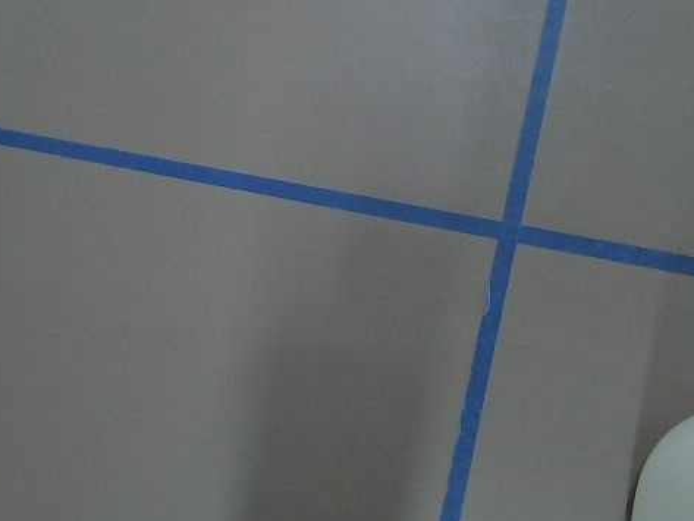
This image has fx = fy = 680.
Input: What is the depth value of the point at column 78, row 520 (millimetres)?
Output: 377 mm
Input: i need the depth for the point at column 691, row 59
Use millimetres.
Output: 362 mm
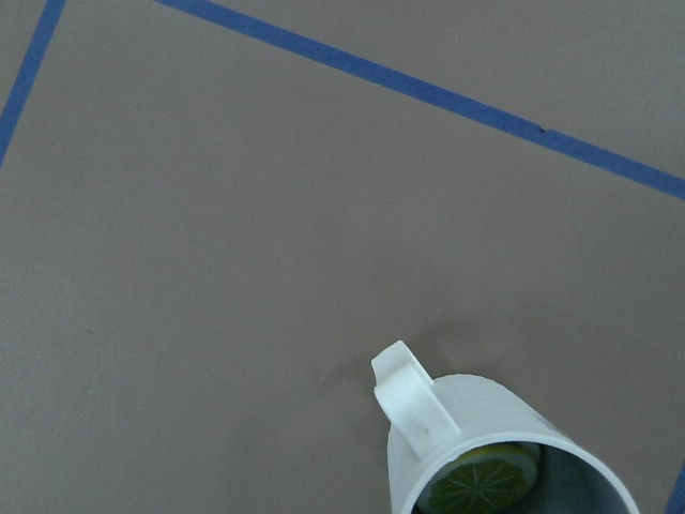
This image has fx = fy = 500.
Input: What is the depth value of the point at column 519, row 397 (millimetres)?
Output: 256 mm
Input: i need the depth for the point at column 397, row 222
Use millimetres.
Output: 259 mm
